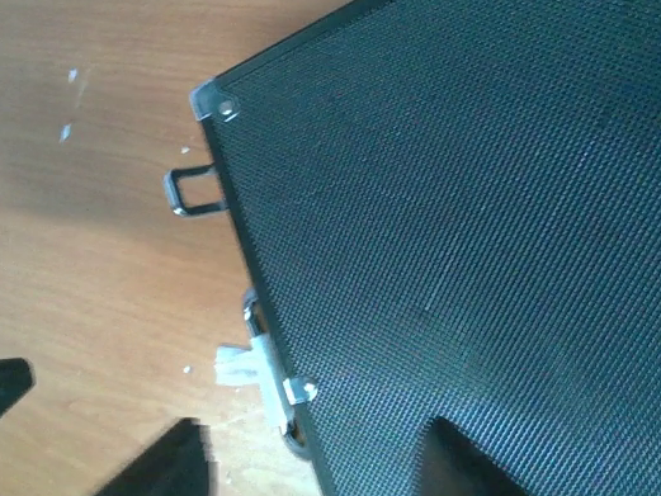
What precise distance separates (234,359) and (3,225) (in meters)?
0.21

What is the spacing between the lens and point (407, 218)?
7.94 inches

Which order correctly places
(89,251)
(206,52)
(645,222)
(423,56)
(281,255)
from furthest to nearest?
(89,251) > (206,52) > (281,255) > (423,56) > (645,222)

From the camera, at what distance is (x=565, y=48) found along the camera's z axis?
0.18 m

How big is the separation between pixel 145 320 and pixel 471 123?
241 mm

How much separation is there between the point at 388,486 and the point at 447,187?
0.413 feet

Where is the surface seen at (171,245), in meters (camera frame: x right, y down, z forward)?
(-0.102, -0.002, 0.314)

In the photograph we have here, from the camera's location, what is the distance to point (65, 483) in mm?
357

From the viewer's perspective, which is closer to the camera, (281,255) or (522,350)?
(522,350)

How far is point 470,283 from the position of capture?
193 mm

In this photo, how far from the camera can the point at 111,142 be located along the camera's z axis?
32.6cm

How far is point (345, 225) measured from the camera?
21.0 centimetres

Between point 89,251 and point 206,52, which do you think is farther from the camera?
point 89,251

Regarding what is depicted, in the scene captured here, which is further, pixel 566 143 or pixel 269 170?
pixel 269 170

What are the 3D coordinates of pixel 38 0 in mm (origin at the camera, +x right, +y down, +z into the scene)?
(-203, -172, 339)

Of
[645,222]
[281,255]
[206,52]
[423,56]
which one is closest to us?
[645,222]

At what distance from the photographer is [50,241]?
0.35 m

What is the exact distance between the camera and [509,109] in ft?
0.62

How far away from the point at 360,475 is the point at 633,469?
4.00 inches

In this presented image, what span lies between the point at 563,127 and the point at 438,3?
6.7 centimetres

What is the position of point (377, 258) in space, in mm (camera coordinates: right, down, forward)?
(19, 4, 206)

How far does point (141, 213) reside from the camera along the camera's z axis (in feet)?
1.05

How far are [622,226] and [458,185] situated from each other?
0.189ft
